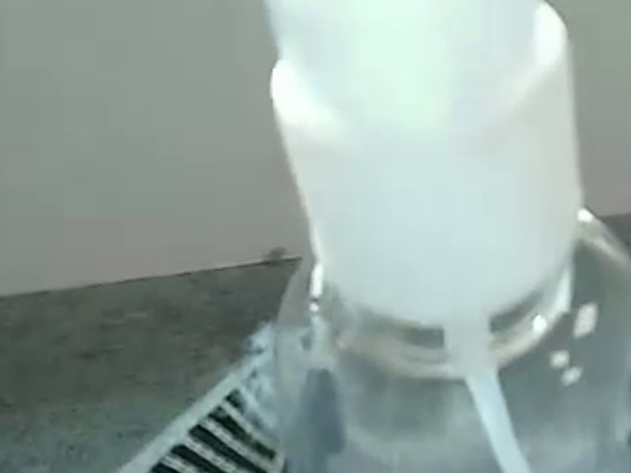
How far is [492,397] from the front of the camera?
0.094 metres

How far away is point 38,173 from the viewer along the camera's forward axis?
0.420 m

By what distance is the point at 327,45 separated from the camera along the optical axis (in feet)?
0.262

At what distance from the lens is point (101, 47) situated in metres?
0.404

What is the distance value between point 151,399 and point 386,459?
0.286 m

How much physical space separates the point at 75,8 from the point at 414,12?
34.6cm

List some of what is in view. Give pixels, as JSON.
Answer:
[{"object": "clear bottle", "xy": [437, 459]}]

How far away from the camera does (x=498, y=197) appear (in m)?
0.085

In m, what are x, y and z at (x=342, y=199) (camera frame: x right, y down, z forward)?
(0.003, -0.004, 0.089)

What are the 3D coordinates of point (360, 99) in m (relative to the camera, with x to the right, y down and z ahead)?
(0.004, -0.013, 0.081)

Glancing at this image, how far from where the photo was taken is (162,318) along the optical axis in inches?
17.01

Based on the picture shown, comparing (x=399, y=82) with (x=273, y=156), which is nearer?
(x=399, y=82)

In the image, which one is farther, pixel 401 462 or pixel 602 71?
pixel 602 71

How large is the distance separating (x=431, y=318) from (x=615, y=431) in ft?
0.081

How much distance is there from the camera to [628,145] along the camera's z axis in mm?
571

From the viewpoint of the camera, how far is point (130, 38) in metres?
0.408

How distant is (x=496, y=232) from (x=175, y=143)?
1.213 feet
